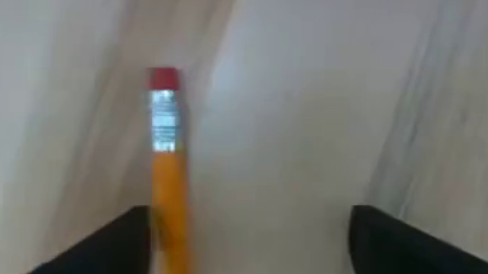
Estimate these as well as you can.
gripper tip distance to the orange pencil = 2.5 cm
